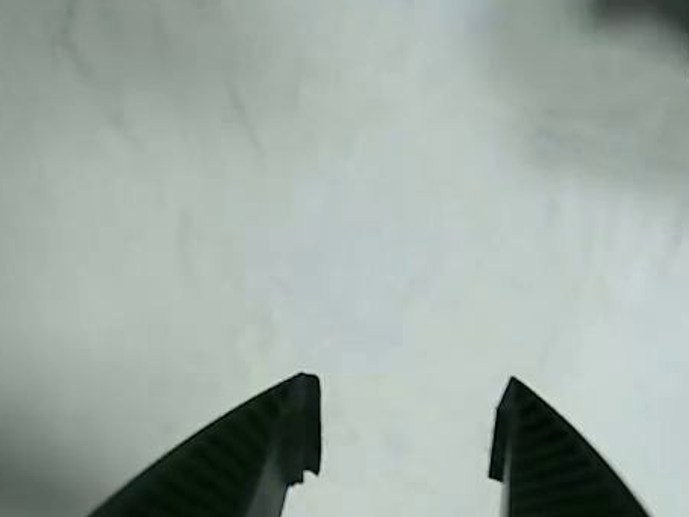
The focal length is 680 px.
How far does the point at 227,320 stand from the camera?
0.229 metres

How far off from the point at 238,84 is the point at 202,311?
0.074m

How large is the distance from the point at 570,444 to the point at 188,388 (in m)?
0.154

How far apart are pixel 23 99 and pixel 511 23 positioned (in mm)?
151

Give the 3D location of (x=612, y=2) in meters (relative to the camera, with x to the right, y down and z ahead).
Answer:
(0.081, -0.077, 0.211)

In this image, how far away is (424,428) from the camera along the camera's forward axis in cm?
23.6

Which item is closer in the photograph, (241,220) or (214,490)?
(214,490)

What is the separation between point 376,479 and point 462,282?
3.05 inches

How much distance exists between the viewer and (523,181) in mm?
221

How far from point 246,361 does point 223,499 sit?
13.6 centimetres

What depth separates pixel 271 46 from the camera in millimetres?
214

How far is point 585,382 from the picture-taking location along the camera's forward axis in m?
0.233

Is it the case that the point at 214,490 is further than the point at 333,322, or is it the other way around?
the point at 333,322

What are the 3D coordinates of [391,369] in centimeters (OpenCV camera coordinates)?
(1.6, 3.8, 23.2)

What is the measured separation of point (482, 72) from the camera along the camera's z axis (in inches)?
8.46

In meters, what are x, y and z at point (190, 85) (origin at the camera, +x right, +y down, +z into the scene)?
(-0.048, -0.053, 0.216)

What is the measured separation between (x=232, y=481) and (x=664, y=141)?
181 millimetres

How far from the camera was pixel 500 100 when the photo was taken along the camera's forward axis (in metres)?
0.216

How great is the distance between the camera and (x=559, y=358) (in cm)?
23.2

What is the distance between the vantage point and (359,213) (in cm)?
22.3
